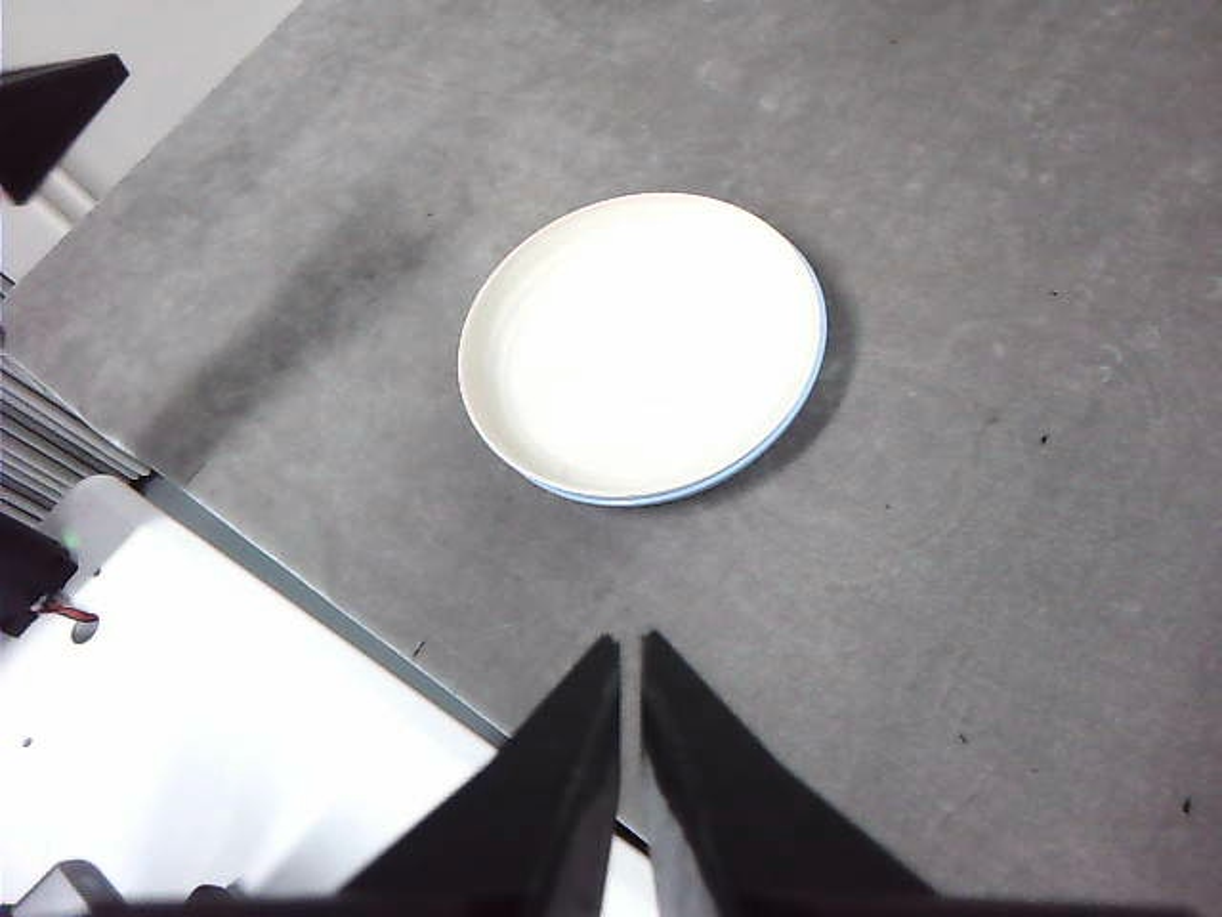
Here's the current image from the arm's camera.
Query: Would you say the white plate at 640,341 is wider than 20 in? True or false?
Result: False
